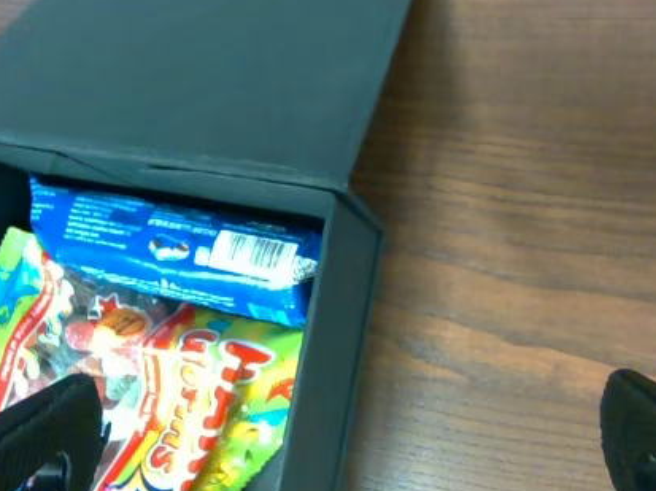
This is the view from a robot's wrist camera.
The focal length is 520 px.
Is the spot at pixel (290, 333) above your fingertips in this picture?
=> yes
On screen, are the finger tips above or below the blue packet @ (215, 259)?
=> below
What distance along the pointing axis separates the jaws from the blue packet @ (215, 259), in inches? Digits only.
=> 4.6
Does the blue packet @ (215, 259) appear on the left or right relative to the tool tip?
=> left
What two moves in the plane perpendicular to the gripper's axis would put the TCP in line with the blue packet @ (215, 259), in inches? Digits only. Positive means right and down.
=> [-2.1, 1.2]
